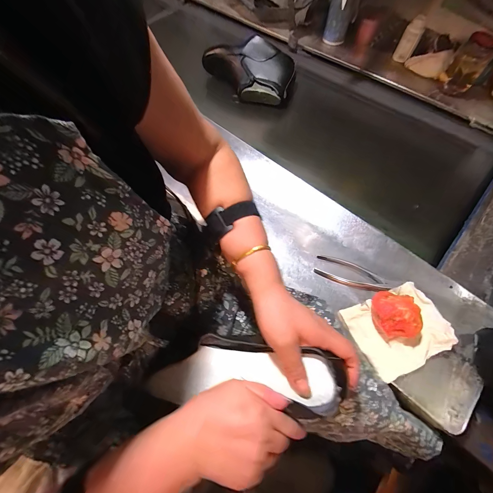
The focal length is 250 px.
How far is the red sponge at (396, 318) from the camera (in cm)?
41.5
